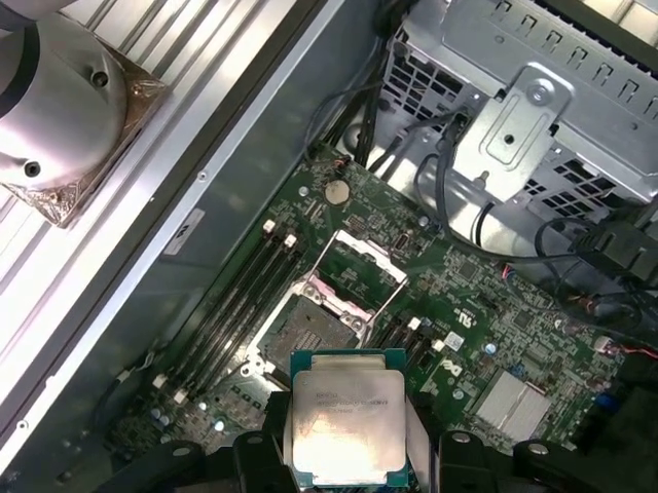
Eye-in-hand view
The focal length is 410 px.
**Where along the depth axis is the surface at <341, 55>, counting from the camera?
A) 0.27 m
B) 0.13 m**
A) 0.27 m

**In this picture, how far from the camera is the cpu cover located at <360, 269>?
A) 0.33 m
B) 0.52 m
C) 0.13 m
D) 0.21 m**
A) 0.33 m

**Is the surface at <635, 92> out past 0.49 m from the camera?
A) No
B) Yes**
A) No

